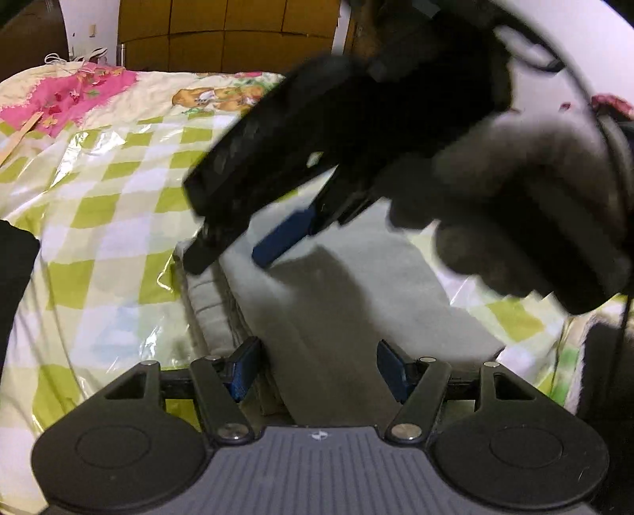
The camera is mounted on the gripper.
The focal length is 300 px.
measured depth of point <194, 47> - 1560 mm
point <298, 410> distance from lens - 142 mm
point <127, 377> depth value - 77 mm
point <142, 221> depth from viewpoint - 266 mm
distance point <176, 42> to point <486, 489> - 2504 mm
